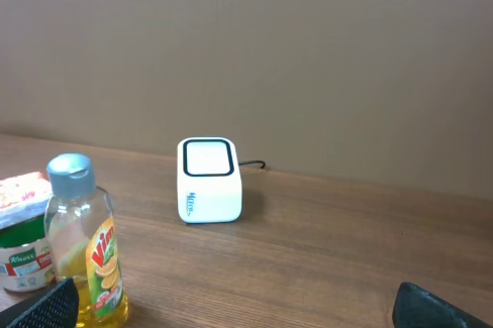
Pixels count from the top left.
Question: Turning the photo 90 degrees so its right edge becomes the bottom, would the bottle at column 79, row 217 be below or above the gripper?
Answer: above

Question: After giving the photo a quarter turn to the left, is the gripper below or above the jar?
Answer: above

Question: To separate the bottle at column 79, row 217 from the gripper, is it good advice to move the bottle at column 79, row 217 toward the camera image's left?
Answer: yes

